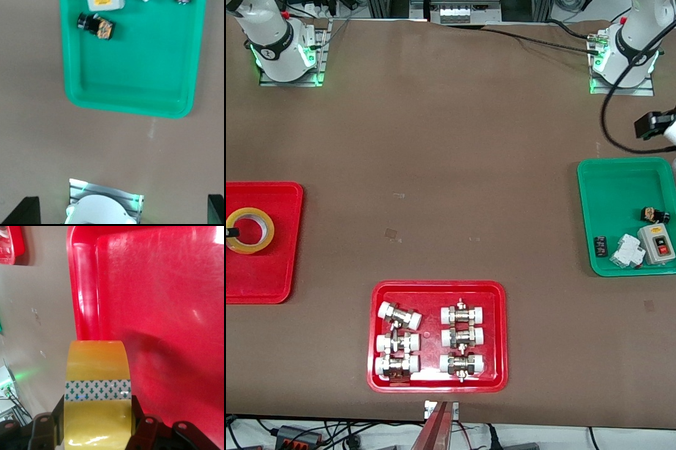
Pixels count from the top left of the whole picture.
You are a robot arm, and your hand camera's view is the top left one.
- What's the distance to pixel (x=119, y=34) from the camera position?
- 54.9cm
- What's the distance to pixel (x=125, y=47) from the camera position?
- 55.8cm
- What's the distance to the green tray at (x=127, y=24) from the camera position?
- 53.6cm
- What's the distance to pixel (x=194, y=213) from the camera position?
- 69.7cm
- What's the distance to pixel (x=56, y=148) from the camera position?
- 72.0cm
